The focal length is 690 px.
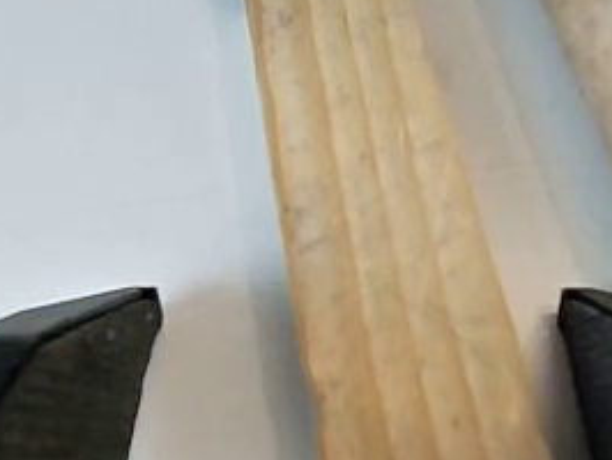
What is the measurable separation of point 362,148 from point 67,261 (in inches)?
1.71

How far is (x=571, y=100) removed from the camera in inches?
4.27

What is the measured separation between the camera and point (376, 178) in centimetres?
9.2

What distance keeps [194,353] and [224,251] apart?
1.5cm

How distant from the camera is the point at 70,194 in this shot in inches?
4.07

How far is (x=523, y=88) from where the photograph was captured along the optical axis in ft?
0.362

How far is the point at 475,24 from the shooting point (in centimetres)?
11.7

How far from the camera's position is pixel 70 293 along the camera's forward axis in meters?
0.096

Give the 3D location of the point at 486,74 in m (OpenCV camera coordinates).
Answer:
(0.029, -0.025, 0.112)

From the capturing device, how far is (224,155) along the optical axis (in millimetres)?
105

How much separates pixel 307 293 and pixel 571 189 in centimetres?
4.4

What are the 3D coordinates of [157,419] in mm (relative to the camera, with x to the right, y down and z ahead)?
(-19, 24, 88)

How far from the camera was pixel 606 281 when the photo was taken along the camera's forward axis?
9.4 cm

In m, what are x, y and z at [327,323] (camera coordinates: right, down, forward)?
(0.003, 0.011, 0.084)

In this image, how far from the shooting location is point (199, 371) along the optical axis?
9.1 centimetres

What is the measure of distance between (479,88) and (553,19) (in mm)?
18

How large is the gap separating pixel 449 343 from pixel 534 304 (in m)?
0.020

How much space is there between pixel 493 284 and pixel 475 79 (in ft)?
0.138
